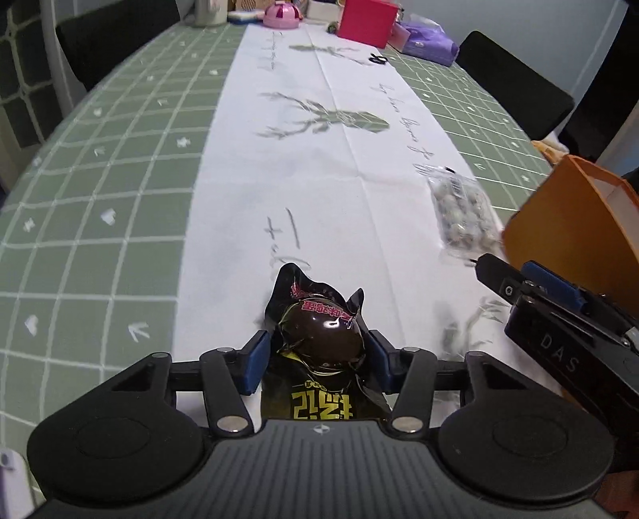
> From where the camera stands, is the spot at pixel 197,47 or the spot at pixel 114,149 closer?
the spot at pixel 114,149
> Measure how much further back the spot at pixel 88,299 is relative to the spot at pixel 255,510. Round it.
12cm
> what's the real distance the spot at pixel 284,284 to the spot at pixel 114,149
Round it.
24cm
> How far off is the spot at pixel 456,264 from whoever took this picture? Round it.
23cm
